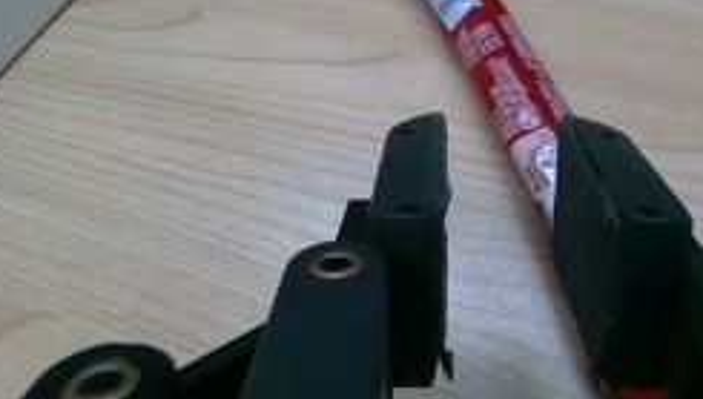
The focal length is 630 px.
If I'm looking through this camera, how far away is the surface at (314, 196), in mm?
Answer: Close to 158 mm.
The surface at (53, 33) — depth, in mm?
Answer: Approximately 201 mm.
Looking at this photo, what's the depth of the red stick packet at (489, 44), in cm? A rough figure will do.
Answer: The red stick packet at (489, 44) sits about 16 cm away.
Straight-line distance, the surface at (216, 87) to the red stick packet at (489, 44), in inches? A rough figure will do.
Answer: Straight line: 3 in.
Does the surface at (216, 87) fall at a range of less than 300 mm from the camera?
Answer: yes
